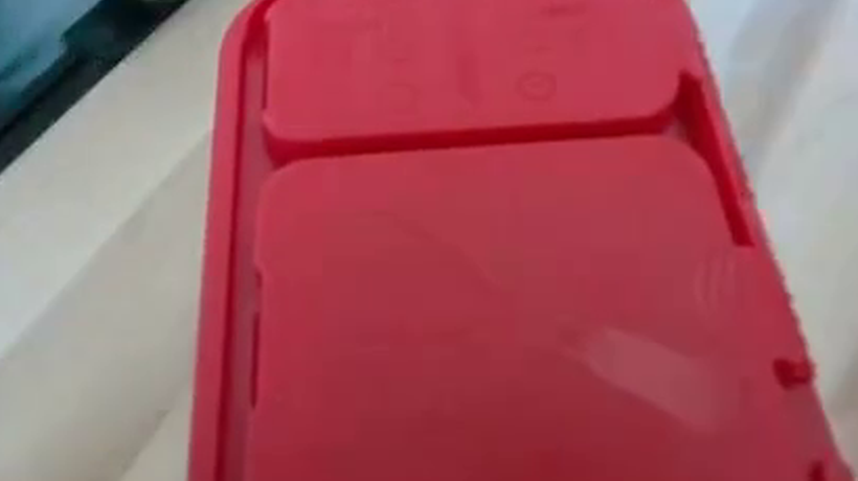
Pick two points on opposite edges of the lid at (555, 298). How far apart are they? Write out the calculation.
Actual size ~ 4.9 cm
Edges: (199, 317), (784, 286)
Size in the image = sqrt((784 - 199)**2 + (317 - 286)**2) = 586 px
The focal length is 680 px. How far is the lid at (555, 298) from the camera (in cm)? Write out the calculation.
Depth = focal length * actual size / size in the image = 680 * 4.9 / 586 = 5.7 cm
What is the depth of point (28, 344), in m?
0.169
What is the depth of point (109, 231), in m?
0.184
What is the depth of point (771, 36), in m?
0.205
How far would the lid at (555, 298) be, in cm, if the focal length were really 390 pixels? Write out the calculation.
Depth = focal length * actual size / size in the image = 390 * 4.9 / 586 = 3.3 cm
